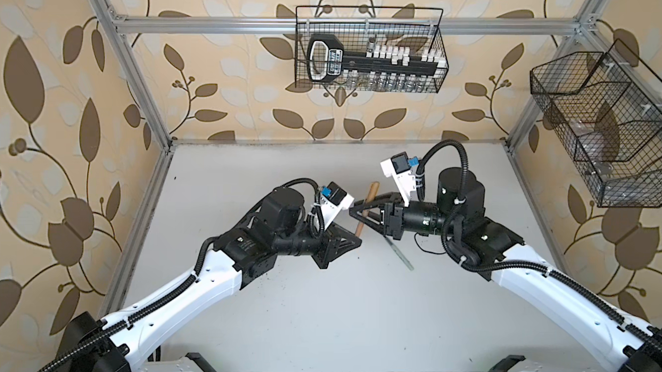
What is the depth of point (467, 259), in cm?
56.2
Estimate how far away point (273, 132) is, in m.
1.224
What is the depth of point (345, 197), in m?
0.651
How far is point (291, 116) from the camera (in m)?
1.179
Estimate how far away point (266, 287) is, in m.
0.912
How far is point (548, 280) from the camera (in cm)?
49.4
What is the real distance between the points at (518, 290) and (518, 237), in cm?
8.4
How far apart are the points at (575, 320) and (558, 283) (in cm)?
4.8
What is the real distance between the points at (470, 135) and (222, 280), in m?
1.020
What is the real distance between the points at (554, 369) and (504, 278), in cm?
18.7
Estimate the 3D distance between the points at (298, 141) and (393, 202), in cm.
66.3
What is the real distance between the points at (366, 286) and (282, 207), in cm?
44.6
